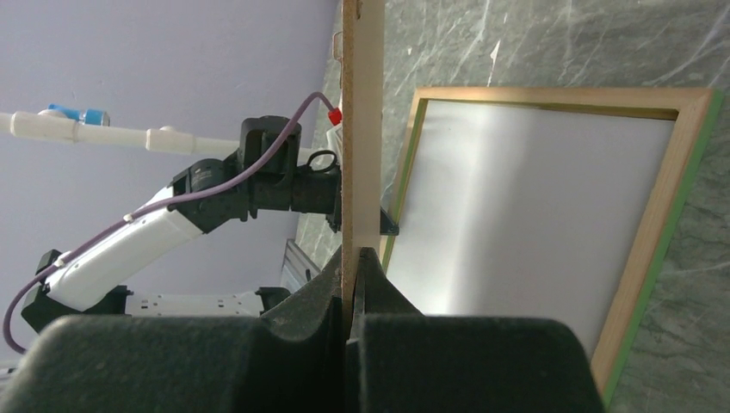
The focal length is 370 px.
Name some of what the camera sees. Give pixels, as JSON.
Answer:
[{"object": "brown backing board", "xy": [361, 129]}]

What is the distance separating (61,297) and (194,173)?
0.681 ft

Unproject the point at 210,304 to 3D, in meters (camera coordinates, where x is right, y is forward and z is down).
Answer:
(-0.250, 0.576, 0.154)

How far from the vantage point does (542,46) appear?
379mm

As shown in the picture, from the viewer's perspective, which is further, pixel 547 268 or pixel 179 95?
pixel 179 95

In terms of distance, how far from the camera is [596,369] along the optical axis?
29.9cm

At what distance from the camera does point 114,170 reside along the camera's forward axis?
730 mm

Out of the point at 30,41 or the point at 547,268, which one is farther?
the point at 30,41

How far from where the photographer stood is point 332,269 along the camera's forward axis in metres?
0.113

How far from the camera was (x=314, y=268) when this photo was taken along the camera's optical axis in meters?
0.801

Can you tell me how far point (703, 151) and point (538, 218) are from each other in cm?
13.7

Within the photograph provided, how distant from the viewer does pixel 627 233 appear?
0.299m

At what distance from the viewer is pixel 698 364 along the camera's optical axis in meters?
0.255

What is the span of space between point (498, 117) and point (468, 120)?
4.6 centimetres

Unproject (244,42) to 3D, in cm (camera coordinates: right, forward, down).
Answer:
(-26.7, 78.1, -34.1)

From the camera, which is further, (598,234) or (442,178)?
(442,178)

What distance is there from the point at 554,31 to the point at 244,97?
63.9cm

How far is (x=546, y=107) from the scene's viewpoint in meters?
0.369
